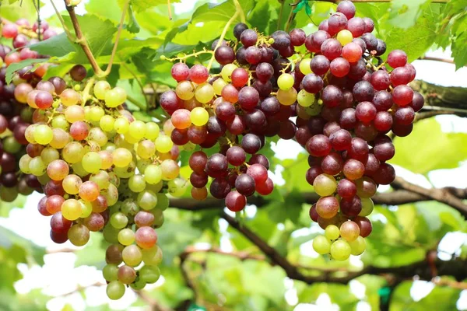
1. Does the grape bunch at (100, 174) measure less than 30 centimeters from side to side? Yes or no?
yes
2. what's the real distance the vine stem at (222, 36) to the grape bunch at (100, 174)
Give it in centimeters. Reply in plain English.
The direct distance between the vine stem at (222, 36) and the grape bunch at (100, 174) works out to 14.8 centimeters.
3. How far should the jaws open to grab the vine stem at (222, 36) in centimeters? Reply in plain English.
To fit around the vine stem at (222, 36), the fingers should spread 0.3 centimeters.
4. how long the grape bunch at (100, 174) in real life
Give it in centimeters. Reply in plain English.
The actual length of the grape bunch at (100, 174) is close to 18.4 centimeters.
